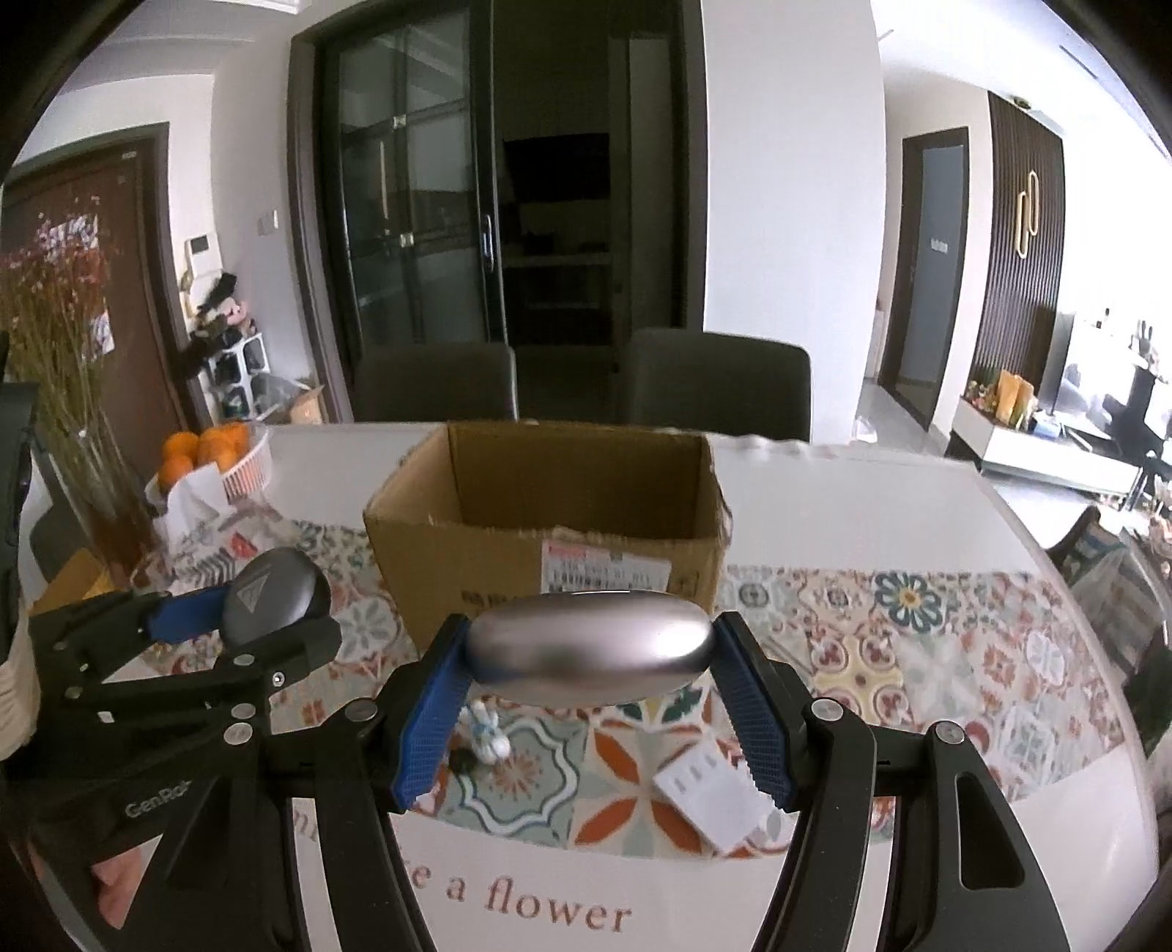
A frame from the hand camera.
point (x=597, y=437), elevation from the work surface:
15 cm.
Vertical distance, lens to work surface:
32 cm.
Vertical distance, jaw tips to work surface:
21 cm.
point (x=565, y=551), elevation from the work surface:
15 cm.
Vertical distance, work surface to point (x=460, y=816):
0 cm.
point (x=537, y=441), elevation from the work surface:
14 cm.
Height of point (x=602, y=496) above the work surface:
9 cm.
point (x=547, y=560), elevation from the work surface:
14 cm.
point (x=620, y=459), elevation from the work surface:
13 cm.
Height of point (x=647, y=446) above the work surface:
14 cm.
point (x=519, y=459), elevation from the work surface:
12 cm.
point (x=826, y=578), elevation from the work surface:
0 cm.
